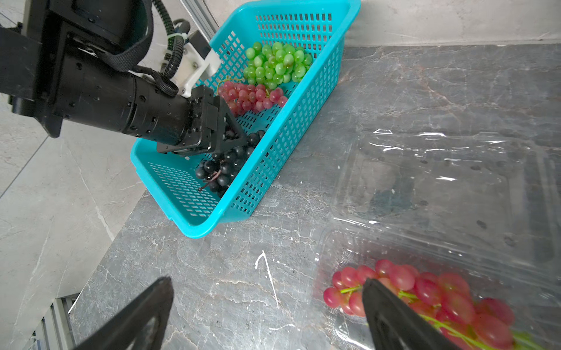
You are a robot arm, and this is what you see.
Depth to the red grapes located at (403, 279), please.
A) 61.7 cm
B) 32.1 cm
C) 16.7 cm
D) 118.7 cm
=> C
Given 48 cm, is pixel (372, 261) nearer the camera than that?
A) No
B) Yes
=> B
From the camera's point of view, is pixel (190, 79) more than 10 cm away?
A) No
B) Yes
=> B
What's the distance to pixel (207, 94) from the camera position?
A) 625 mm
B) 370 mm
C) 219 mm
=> C
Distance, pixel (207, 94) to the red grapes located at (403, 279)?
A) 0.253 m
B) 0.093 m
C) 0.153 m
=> A
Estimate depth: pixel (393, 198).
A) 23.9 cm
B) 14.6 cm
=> A
